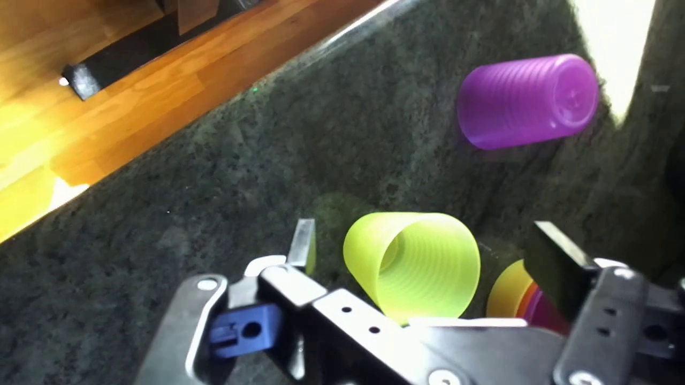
**Question:** how much deeper in the frame is the point at (189, 42) than the point at (645, 253)
A) 41 inches B) 24 inches
**Answer:** B

**Question:** Taking the point at (616, 126) as the reference, how far behind it is the point at (89, 139) in depth?
A) 23 inches B) 12 inches
**Answer:** A

**Question:** Q: distance between the point at (549, 153) and the point at (405, 184)?
A) 54 inches B) 26 inches C) 6 inches D) 13 inches
**Answer:** C

**Question:** I'm trying to figure out how much farther back the point at (549, 153) is than the point at (405, 184). Any idea?
A) 2 inches B) 4 inches
**Answer:** A

